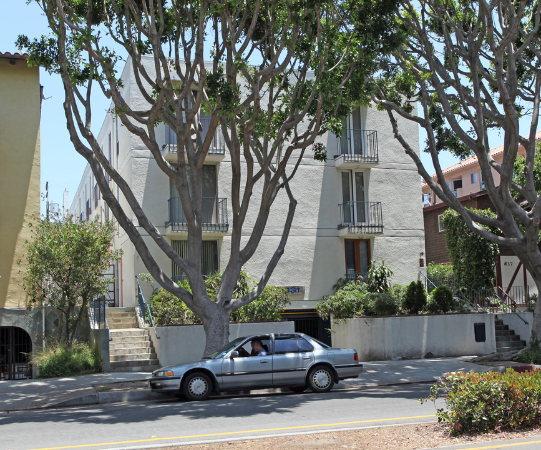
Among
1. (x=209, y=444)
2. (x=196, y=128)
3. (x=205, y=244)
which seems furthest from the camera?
(x=205, y=244)

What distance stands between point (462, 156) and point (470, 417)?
13965mm

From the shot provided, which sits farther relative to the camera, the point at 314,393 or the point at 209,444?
the point at 314,393

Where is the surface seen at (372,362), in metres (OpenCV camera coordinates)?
(3.28, 4.42, 19.14)

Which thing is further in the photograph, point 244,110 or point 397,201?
point 397,201

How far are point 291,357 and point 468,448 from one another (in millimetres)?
6859

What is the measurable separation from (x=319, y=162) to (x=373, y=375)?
11.5 metres

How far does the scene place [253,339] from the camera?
13375mm

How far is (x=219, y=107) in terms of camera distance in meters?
13.5

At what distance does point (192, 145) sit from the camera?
14.9 m

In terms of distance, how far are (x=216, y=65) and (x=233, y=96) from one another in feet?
7.39

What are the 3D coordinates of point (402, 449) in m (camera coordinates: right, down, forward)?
(1.52, 2.59, 6.87)

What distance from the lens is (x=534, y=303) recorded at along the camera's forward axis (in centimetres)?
2417

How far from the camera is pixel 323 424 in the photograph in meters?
9.02

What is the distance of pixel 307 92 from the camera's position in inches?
614

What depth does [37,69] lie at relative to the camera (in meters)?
19.8

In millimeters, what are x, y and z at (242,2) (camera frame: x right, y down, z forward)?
(-656, -5194, 13844)

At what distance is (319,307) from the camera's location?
22.0 m

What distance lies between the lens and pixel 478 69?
17.4 m

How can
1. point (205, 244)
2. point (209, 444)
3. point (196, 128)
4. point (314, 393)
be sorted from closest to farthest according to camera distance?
point (209, 444) → point (314, 393) → point (196, 128) → point (205, 244)

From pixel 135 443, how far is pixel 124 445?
18cm

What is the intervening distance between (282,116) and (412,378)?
7731 millimetres
